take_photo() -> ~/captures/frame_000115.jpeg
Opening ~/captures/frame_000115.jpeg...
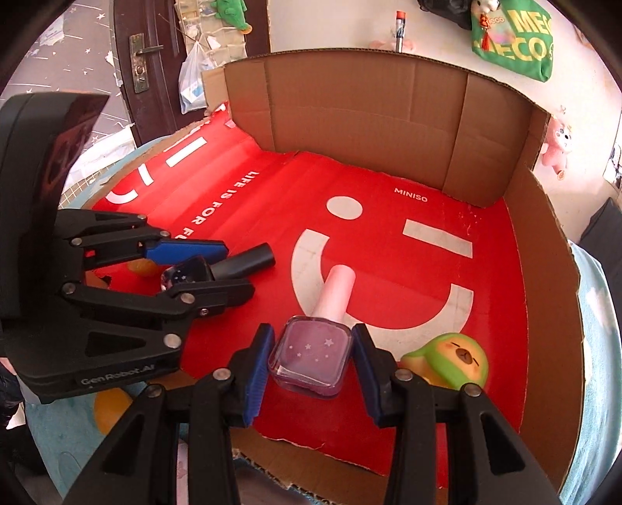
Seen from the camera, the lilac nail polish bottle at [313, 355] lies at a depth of 10 cm.
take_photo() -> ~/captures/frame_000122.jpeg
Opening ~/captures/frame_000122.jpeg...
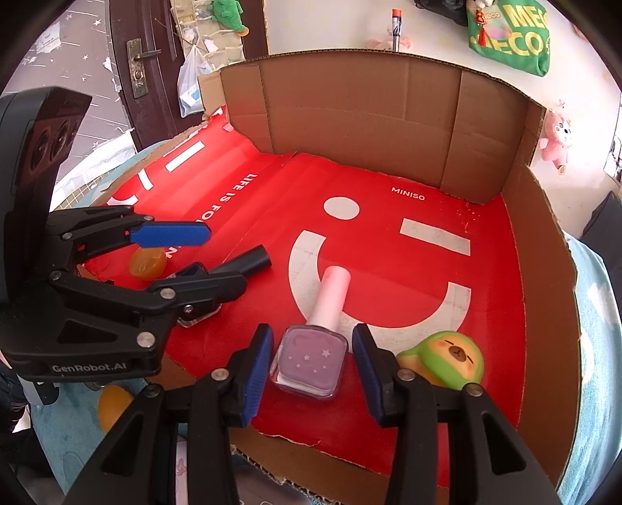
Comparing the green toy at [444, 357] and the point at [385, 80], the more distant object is the point at [385, 80].
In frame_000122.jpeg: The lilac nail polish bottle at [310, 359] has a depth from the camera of 11 cm.
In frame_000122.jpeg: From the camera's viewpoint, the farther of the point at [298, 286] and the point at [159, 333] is the point at [298, 286].
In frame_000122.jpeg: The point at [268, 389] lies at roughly 12 cm from the camera.
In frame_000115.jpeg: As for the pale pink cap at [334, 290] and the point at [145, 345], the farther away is the pale pink cap at [334, 290].
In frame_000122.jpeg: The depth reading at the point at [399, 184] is 23 cm.
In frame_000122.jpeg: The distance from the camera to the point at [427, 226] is 19 cm.
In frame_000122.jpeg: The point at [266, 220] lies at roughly 20 cm from the camera.
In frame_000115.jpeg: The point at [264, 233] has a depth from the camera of 18 cm.
